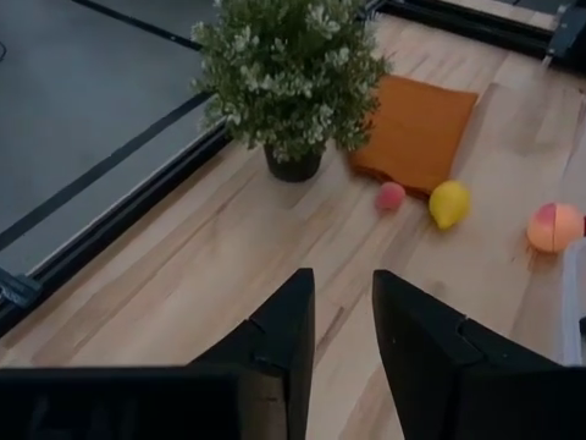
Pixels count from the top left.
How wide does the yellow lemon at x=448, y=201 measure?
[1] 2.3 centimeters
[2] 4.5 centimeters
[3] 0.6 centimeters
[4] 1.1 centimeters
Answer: 2
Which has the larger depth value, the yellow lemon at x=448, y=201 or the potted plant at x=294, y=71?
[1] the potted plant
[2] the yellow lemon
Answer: 2
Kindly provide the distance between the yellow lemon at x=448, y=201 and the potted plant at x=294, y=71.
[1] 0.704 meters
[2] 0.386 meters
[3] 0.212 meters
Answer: 3
